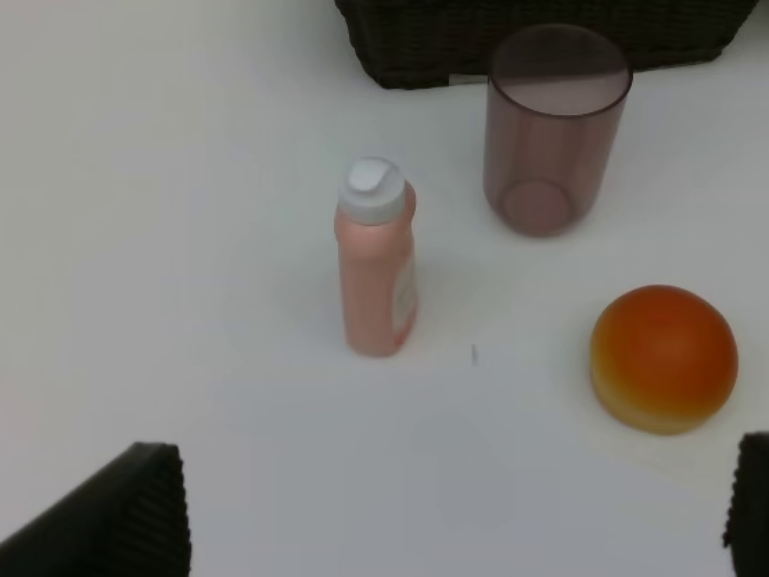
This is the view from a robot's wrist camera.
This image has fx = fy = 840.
fingertip plane to the cup (millimeters): 316
tool tip to the pink bottle along axis (millimeters): 212
the pink bottle left-right relation to gripper: left
left or right the cup: right
